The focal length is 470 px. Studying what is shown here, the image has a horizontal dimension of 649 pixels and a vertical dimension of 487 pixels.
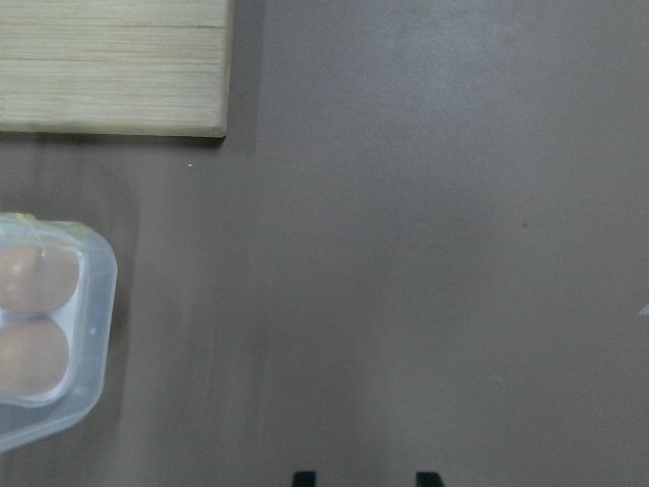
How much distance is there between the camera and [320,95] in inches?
11.75

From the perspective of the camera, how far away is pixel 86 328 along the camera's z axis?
0.260 metres

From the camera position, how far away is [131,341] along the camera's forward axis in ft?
0.968

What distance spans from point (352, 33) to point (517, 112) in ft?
0.377

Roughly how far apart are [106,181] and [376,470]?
24.7 cm

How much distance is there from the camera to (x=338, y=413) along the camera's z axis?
285mm

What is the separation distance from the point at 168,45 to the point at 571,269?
0.281 meters

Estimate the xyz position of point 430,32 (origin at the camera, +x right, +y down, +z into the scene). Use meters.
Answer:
(0.066, -0.132, 0.297)

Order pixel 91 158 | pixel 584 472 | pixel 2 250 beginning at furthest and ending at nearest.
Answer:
pixel 91 158, pixel 584 472, pixel 2 250

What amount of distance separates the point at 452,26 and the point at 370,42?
0.053 m

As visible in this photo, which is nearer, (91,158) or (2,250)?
(2,250)

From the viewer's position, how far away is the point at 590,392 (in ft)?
0.910

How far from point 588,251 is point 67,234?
305mm

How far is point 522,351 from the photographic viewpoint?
28.1 centimetres

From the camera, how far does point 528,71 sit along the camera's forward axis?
0.292m

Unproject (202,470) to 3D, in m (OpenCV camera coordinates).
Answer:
(-0.076, 0.140, 0.287)

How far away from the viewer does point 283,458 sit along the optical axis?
285 mm

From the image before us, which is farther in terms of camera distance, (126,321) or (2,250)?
(126,321)

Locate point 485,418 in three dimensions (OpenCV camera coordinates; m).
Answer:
(0.095, 0.105, 0.280)

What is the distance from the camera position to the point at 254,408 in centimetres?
28.8

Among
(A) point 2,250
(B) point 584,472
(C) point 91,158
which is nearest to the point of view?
(A) point 2,250

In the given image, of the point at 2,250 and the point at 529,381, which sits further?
the point at 529,381
